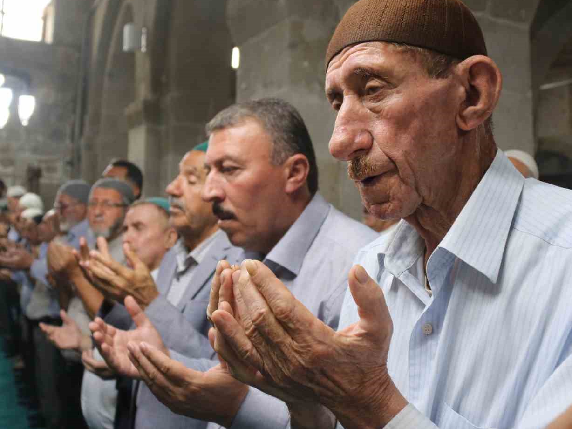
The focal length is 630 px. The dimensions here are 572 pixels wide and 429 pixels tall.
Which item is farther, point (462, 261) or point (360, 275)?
point (462, 261)

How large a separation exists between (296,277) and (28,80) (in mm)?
8553

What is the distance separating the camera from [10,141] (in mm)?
14700

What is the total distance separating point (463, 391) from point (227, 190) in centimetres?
127

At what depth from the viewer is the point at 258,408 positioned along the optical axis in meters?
1.61

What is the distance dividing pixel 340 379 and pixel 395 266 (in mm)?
365

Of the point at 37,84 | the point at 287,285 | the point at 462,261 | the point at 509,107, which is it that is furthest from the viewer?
the point at 37,84

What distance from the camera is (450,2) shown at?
119cm

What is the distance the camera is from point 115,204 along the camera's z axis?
4203 mm

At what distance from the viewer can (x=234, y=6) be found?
161 inches

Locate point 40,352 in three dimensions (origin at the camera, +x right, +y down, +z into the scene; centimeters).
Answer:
(-179, 100, 454)

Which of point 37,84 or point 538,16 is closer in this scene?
point 538,16

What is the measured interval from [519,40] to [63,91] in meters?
13.6

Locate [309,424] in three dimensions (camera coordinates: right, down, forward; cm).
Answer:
(5, 42, 126)

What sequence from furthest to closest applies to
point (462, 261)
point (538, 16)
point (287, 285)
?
1. point (538, 16)
2. point (287, 285)
3. point (462, 261)

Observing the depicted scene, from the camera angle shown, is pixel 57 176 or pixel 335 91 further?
pixel 57 176

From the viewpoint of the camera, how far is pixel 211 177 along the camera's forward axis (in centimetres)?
220

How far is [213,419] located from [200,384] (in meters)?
0.13

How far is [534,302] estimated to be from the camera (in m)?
1.03

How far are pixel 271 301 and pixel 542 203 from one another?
1.72ft

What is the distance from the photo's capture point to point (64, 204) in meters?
5.50

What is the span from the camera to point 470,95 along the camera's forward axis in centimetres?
122

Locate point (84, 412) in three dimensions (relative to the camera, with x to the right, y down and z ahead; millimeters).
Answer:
(-938, 921, 2908)
